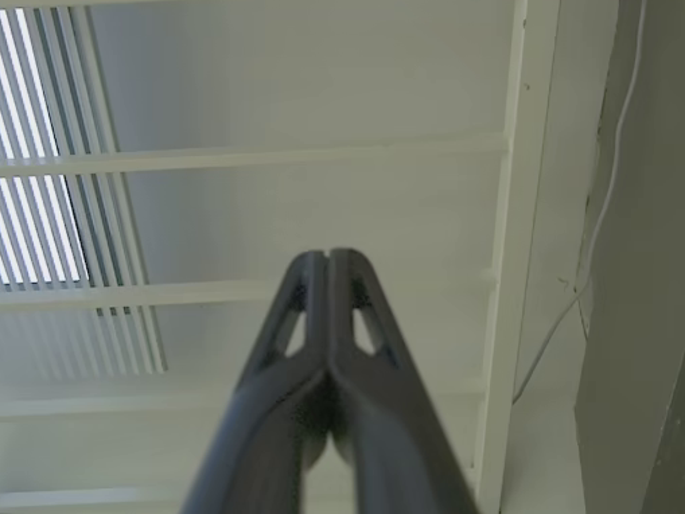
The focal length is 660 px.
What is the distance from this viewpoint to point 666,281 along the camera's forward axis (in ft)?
2.480

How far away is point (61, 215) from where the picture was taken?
3.276 ft

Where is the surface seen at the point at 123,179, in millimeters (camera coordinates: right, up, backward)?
(-336, 118, -989)

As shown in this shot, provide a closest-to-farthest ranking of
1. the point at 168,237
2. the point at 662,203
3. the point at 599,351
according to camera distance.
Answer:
the point at 662,203, the point at 599,351, the point at 168,237

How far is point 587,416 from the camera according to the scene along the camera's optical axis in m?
0.952

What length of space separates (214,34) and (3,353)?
652mm

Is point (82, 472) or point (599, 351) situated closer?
point (599, 351)

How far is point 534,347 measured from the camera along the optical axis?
115.9 centimetres

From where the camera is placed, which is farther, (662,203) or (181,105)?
(181,105)

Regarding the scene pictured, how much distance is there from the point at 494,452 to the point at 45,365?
2.524 feet

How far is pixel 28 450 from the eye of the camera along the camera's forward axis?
3.567ft

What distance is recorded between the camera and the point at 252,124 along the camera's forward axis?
98.7 centimetres

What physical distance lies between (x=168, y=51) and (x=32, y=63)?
18.7 centimetres

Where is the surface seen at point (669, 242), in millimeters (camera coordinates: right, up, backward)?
(355, 15, -729)

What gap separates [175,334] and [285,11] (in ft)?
1.852

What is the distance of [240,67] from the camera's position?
95.2 centimetres

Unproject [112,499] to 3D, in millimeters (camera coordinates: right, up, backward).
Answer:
(-364, -386, -1043)

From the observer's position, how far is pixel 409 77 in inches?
38.02

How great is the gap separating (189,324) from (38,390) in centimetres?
29.7

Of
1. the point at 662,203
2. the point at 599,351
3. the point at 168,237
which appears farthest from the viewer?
the point at 168,237

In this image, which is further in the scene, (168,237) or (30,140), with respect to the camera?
(168,237)

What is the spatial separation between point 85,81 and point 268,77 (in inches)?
10.33

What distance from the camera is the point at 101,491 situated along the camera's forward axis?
1.048 metres
